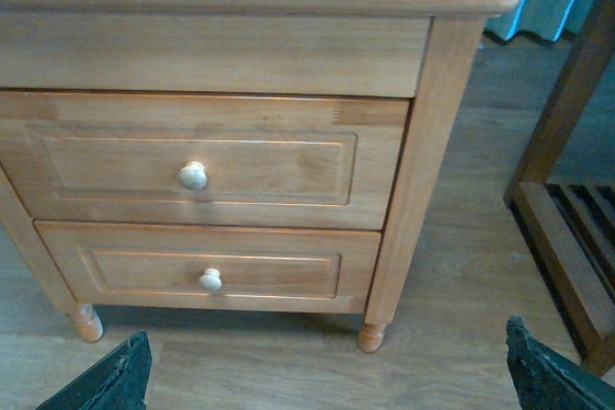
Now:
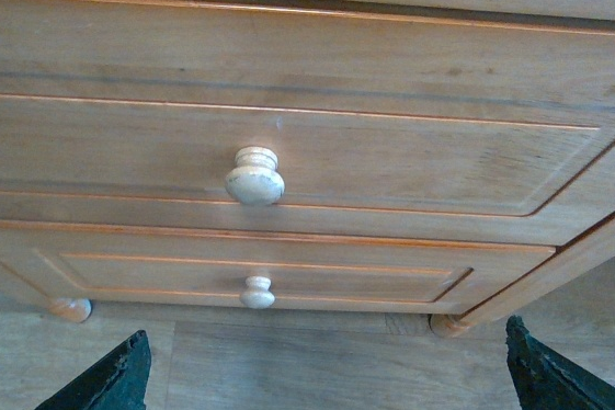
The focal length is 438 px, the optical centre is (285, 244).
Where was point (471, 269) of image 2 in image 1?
[340, 255]
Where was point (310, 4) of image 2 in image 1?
[204, 95]
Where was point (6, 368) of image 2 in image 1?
[34, 373]
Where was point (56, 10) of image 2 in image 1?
[113, 100]
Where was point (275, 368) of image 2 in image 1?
[236, 374]
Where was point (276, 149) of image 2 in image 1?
[203, 162]
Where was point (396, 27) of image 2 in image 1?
[236, 101]
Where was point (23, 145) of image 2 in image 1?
[88, 164]
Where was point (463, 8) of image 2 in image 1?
[258, 93]
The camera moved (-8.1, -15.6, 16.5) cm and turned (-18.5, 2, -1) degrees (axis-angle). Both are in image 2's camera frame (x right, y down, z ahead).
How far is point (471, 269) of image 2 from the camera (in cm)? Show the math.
Match in image 1: (340, 255)
Lens distortion: small
Corrected for the turn = (340, 255) rotated by (18.5, -2, 1) degrees = (328, 111)
Shift in y = 111 - 269 = -158 px
Pixels from centre = 111 - 244 = -133 px
Depth = (focal length · move down - pixels from centre · move ahead) / shift = (438 · (-15.6) - (-133) · 16.5) / (-158) = (-6832.8 - (-2194.5)) / (-158) = -4638.3 / (-158) = 29.4 cm
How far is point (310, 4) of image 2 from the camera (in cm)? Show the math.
Match in image 1: (204, 95)
Lens distortion: small
Corrected for the turn = (204, 95) rotated by (18.5, -2, 1) degrees = (175, -94)
Shift in x = 175 - 310 = -135 px
Pixels from centre = 175 - 285 = -110 px
Depth = (focal length · move right - pixels from centre · move ahead) / shift = (438 · (-8.1) - (-110) · 16.5) / (-135) = (-3547.8 - (-1815)) / (-135) = -1732.8 / (-135) = 12.8 cm
